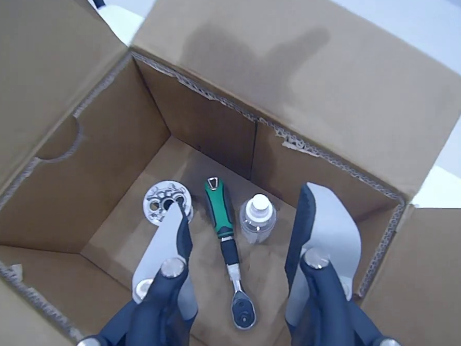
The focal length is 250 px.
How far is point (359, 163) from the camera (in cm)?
21.6
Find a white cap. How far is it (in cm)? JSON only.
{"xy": [256, 220], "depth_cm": 24.4}
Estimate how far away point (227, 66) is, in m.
0.236
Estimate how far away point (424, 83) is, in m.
0.217
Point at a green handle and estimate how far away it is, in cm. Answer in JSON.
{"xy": [229, 251], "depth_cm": 32.9}
